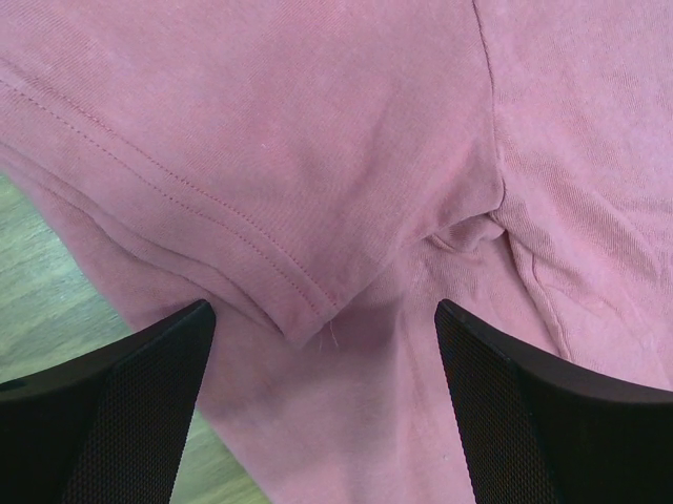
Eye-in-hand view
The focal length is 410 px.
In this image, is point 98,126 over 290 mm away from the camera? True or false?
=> False
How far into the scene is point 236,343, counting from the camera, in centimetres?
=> About 16.3 cm from the camera.
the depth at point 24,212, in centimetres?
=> Roughly 13.1 cm.
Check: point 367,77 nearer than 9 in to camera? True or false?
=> True
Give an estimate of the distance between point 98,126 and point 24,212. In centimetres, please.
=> The distance is about 3.7 cm.
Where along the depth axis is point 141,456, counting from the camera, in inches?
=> It's roughly 3.8 in from the lens.
